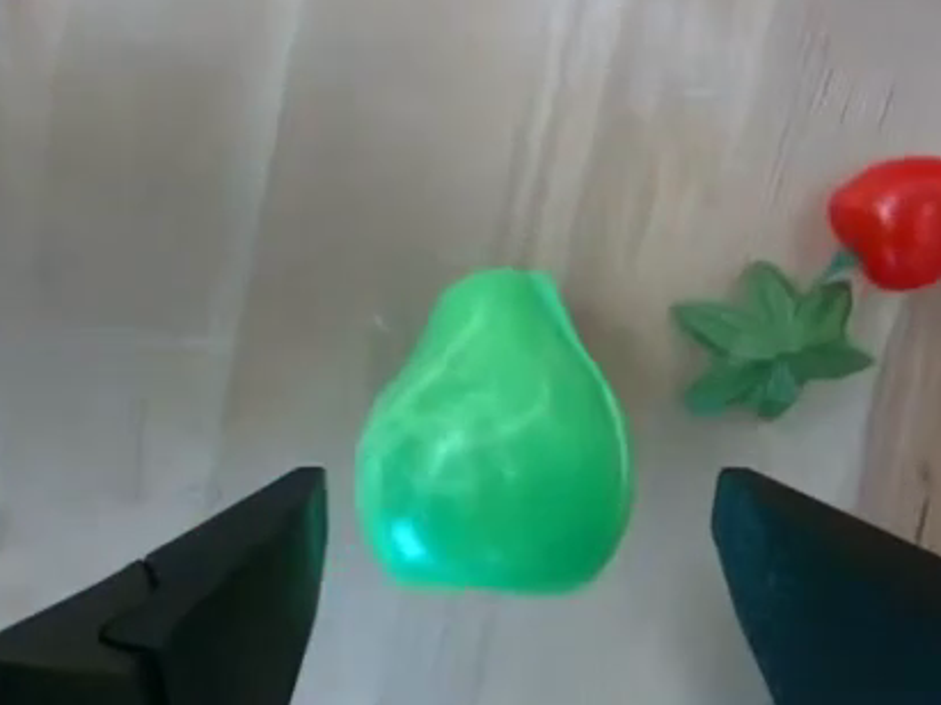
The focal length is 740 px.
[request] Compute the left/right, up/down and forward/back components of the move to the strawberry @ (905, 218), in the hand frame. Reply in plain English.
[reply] That's 7.0 cm to the right, 3.7 cm up and 4.2 cm forward.
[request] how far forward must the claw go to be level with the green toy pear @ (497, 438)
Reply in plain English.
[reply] 1.0 cm.
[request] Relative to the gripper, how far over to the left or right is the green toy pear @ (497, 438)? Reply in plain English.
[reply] 0.6 cm to the left, approximately.
